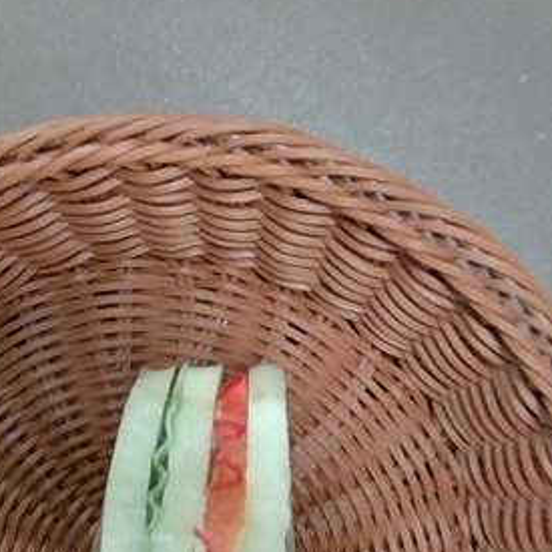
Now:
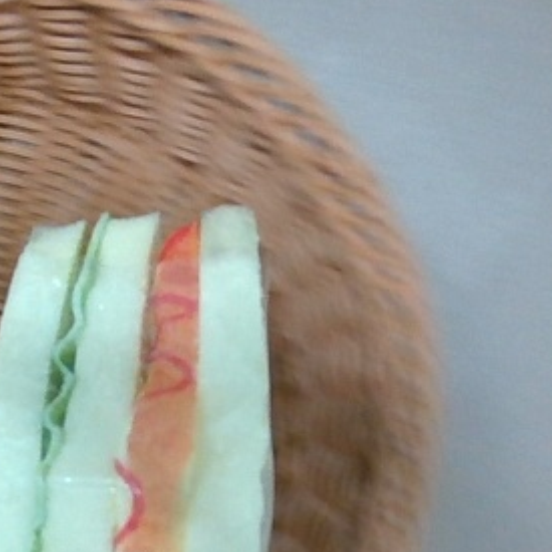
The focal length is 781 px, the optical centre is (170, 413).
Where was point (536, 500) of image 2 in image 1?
out of view
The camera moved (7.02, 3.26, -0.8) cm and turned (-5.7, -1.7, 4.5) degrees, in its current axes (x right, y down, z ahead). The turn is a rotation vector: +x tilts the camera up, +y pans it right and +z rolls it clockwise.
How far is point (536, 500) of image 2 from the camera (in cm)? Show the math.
In image 1: out of view, so can't triangulate
Estimated depth ≈ 28.9 cm
